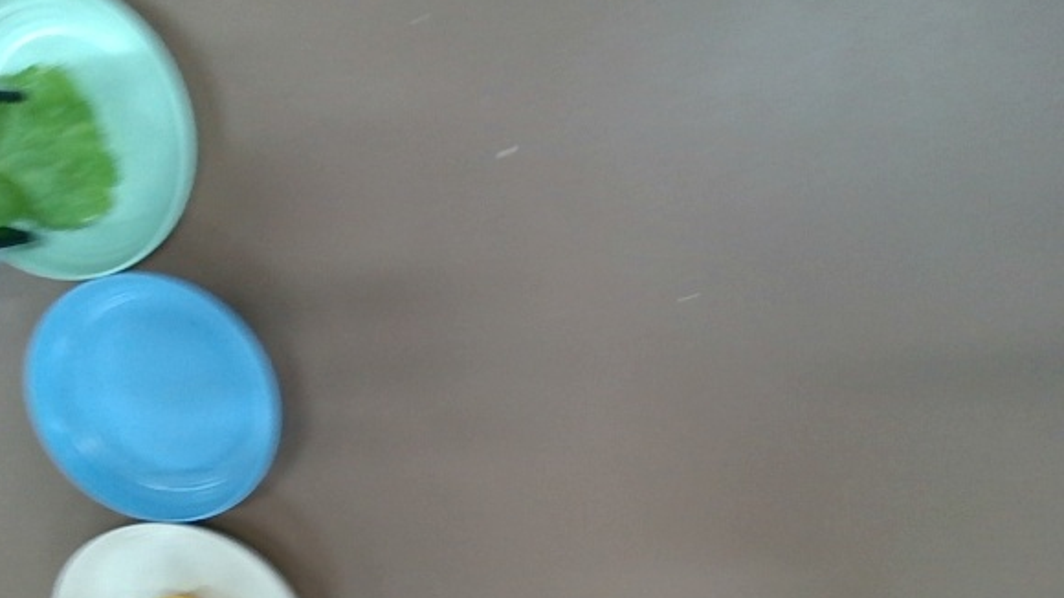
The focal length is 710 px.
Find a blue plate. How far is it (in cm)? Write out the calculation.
Location: (153, 398)
Edges: (26, 397), (279, 397)
Size in the image = 279 - 26 = 253 px
Actual size ~ 19.9 cm
Distance from the camera = focal length * actual size / size in the image = 710 * 19.9 / 253 = 55.8 cm
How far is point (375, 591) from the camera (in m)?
0.597
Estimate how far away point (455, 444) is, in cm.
55.0
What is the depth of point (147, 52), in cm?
47.8
